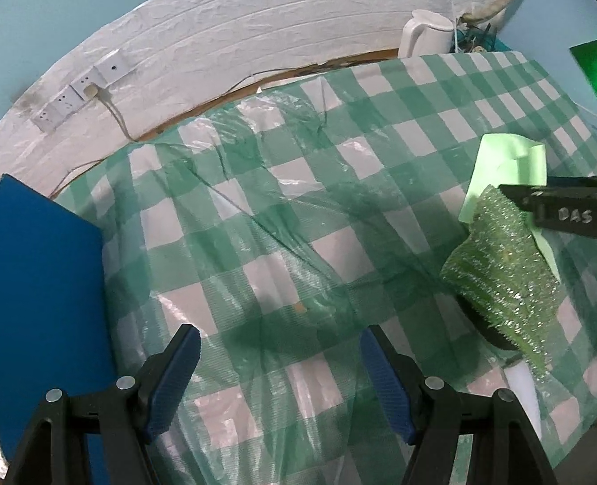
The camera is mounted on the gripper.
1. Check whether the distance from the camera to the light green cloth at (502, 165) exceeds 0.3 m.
no
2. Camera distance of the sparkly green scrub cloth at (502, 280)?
0.113 m
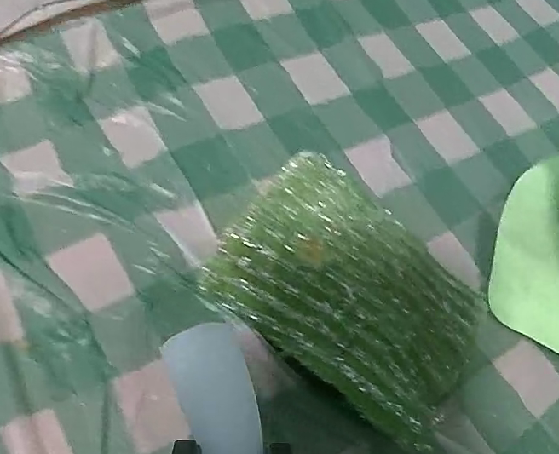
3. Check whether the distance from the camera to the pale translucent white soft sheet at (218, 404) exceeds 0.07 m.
yes
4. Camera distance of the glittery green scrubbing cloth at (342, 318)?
0.176 m
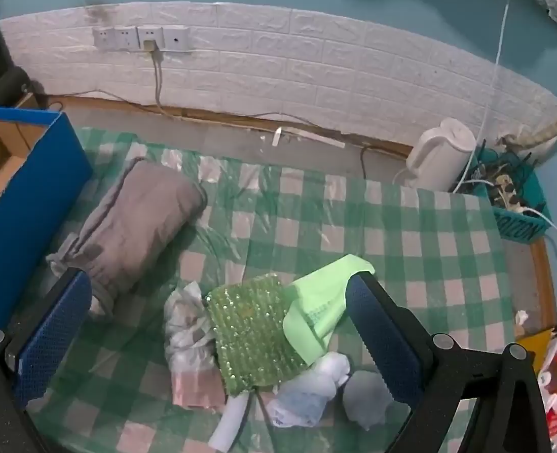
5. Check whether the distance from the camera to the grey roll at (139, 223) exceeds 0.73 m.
no
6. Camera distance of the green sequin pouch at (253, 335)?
0.270 m
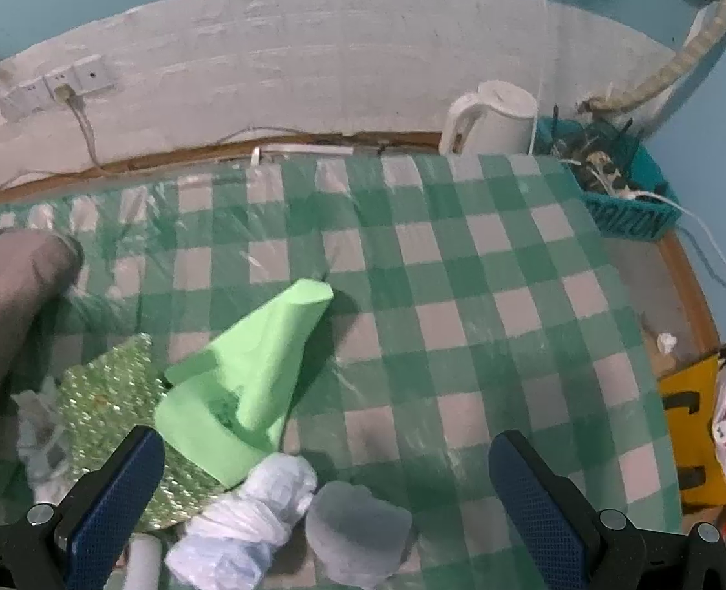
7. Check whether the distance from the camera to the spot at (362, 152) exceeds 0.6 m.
yes
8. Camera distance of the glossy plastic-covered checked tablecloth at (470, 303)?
0.283 m
